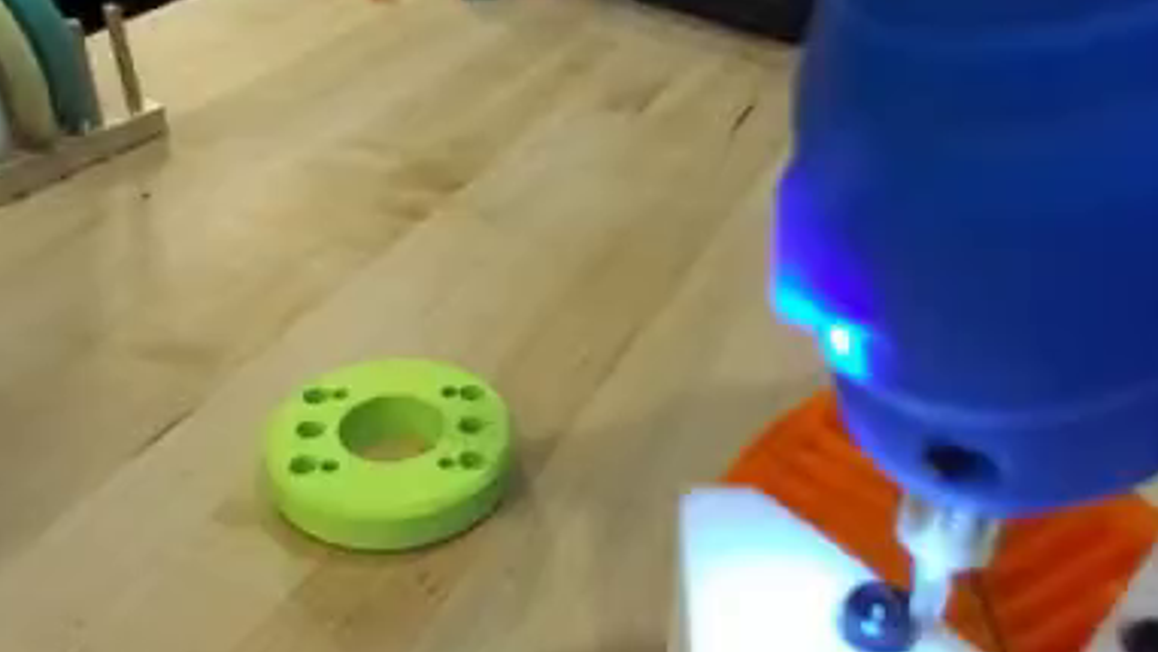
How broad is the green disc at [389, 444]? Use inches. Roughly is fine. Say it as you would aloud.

Three inches

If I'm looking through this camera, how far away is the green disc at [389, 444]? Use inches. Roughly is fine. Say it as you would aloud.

Sixteen inches

